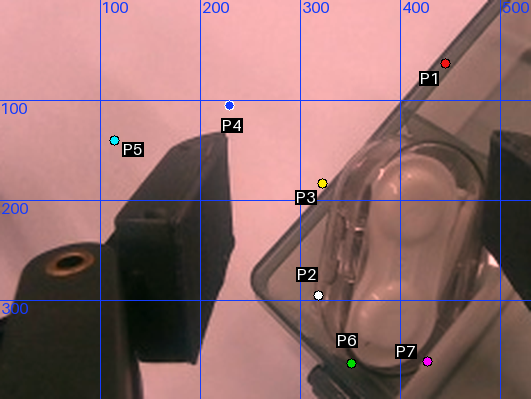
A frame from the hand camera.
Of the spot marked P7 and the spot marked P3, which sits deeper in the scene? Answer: the spot marked P3
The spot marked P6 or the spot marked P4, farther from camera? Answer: the spot marked P4
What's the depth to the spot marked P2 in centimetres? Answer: about 13.1 cm
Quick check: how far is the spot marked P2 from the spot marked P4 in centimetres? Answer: about 11.1 cm
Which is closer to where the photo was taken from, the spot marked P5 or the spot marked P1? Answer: the spot marked P1
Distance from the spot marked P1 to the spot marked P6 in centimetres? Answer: about 8.8 cm
